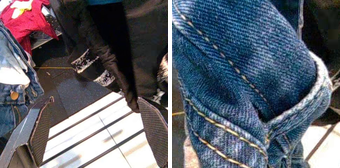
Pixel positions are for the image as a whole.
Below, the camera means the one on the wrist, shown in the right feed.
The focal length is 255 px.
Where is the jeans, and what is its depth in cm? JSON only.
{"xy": [237, 126], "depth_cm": 7.7}
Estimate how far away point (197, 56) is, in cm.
7.9
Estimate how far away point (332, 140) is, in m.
1.059
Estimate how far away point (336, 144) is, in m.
1.045
